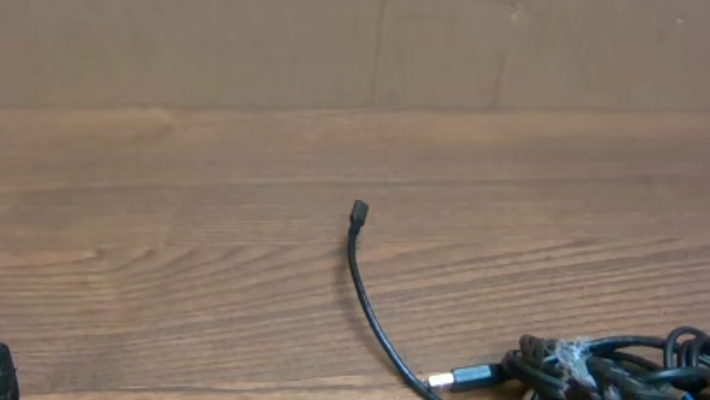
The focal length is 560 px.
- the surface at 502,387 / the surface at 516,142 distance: 332 mm
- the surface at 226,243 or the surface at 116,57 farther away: the surface at 116,57
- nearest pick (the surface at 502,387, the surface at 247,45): the surface at 502,387
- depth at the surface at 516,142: 595 mm
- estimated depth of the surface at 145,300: 341 mm
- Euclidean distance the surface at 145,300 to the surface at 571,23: 537 mm
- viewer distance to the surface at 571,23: 635 mm
